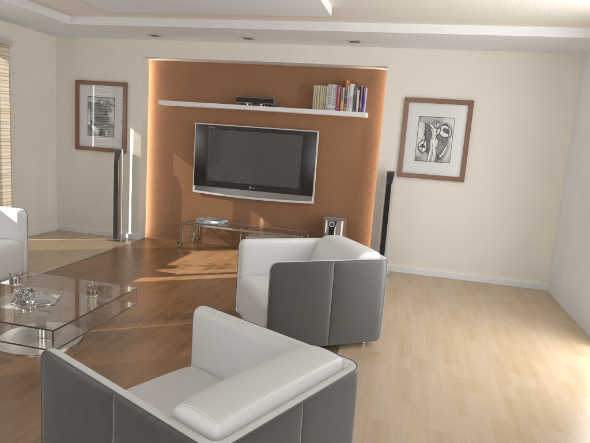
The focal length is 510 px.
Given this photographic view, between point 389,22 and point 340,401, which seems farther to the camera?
point 389,22

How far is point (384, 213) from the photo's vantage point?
18.7 feet

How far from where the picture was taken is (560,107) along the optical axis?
5.36 metres

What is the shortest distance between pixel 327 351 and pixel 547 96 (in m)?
4.67

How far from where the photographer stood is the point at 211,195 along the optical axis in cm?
665

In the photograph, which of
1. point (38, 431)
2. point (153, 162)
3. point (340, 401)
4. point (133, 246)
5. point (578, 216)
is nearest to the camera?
point (340, 401)

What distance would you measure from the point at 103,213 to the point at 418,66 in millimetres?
4357

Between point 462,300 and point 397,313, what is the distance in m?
0.93

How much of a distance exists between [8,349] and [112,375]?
0.77 meters

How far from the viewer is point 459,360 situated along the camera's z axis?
11.8 feet

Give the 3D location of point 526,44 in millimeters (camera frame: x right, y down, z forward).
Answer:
(2256, -1722, 4982)

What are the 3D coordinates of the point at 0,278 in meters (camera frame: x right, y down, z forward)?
(-2.51, 0.49, 4.37)

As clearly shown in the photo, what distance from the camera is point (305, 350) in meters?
1.87

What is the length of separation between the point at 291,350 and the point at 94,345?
6.77 feet

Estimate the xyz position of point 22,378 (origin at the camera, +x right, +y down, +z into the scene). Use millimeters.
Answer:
(-1562, 896, 2926)

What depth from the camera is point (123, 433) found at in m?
1.54

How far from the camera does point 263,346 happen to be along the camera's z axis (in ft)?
6.98

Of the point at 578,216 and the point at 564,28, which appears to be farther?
the point at 578,216

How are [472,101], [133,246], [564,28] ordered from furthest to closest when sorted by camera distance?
[133,246], [472,101], [564,28]

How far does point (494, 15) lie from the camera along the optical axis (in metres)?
4.32

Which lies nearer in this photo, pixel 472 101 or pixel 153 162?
pixel 472 101

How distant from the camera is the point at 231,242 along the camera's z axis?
6681 millimetres

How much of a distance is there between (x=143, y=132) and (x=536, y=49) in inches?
182
